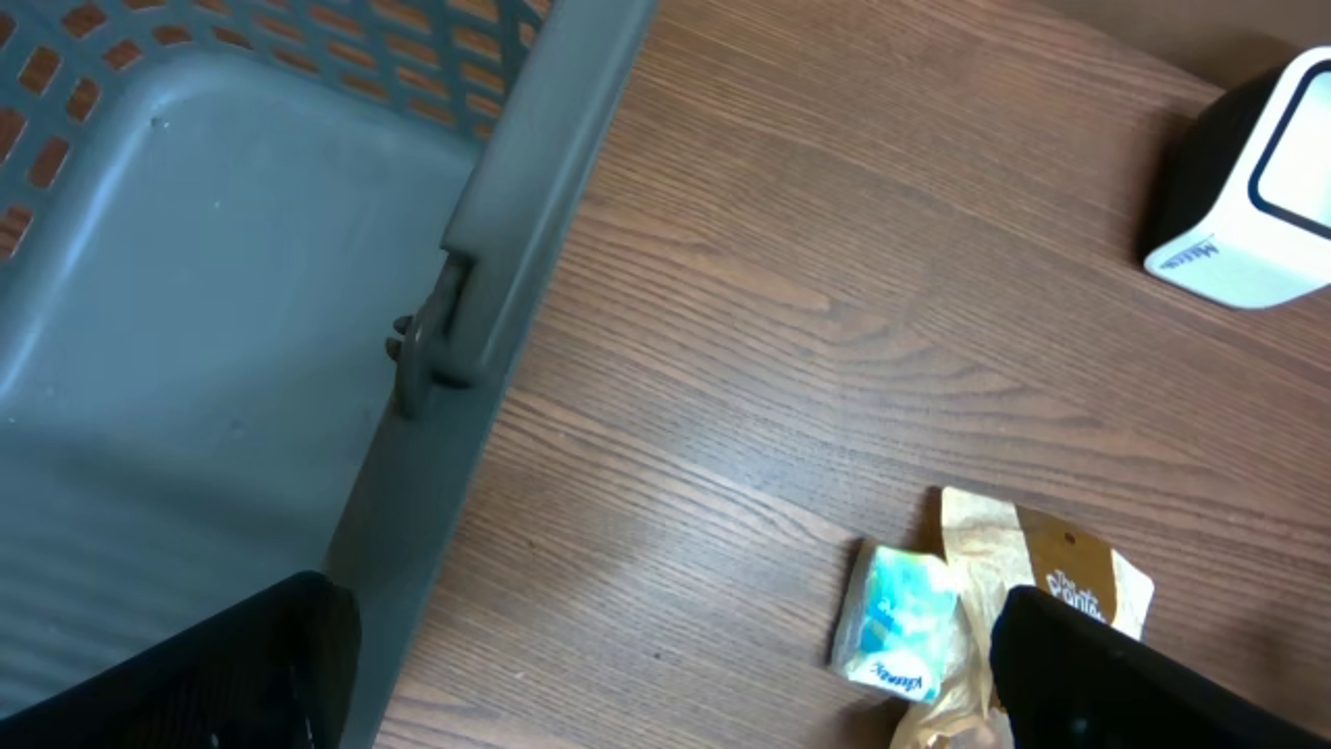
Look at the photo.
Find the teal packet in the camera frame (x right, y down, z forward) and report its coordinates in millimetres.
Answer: (118, 130, 350)
